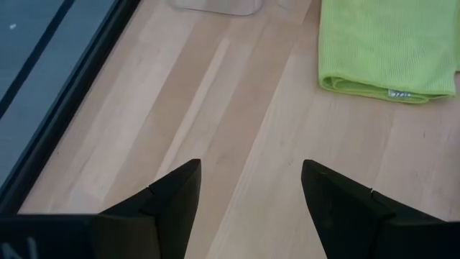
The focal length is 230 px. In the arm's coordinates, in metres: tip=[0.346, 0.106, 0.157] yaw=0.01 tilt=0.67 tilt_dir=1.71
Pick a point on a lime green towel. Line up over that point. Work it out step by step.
Lime green towel: at (389, 57)
Going straight down, the gripper lands at: (257, 192)
Gap right in the image ≈ 0.169 m
Gap up in the image ≈ 0.156 m
Image right, in the arm's axes = (cos(yaw), sin(yaw)) = (cos(0.01), sin(0.01)) = (1.000, 0.010)
Image up, in the arm's axes = (-sin(yaw), cos(yaw)) = (-0.010, 1.000)
Move = gap right · image right + gap up · image up = 0.169 · (1.000, 0.010) + 0.156 · (-0.010, 1.000) = (0.167, 0.158) m
New position = tip + move = (0.346, 0.106) + (0.167, 0.158) = (0.513, 0.264) m
Length of the move = √(0.167² + 0.158²) = 0.230 m
Lined up before the move (within 0.02 m)? 0.230 ≥ 0.02, so no
